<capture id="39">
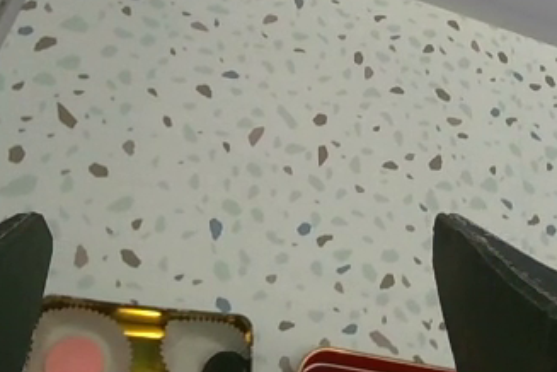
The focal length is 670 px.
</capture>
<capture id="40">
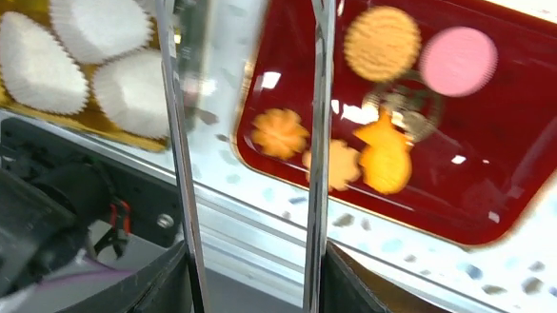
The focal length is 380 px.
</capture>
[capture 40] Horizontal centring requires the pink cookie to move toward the left.
